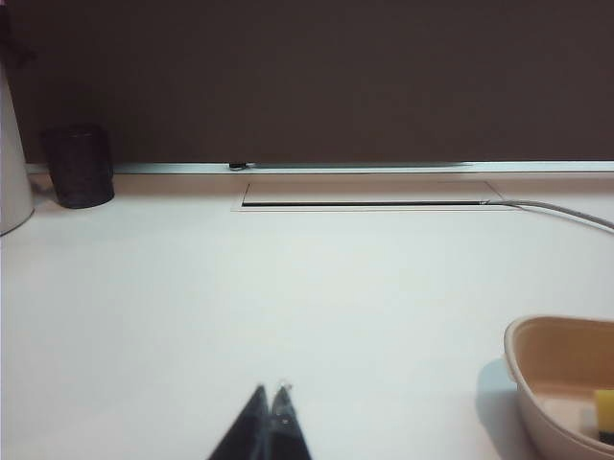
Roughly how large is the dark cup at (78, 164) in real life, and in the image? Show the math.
Actual size ~ 10.9 cm
Opposite edges: (72, 126), (86, 207)
Apparent size = sqrt((86 - 72)**2 + (207 - 126)**2) = 82 px
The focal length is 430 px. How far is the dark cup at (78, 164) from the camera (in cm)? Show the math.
Depth = focal length * actual size / apparent size = 430 * 10.9 / 82 = 57.2 cm
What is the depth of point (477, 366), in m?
0.334
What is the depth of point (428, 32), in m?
0.615
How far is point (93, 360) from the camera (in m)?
0.337
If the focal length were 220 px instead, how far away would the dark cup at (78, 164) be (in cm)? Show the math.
Depth = focal length * actual size / apparent size = 220 * 10.9 / 82 = 29.2 cm
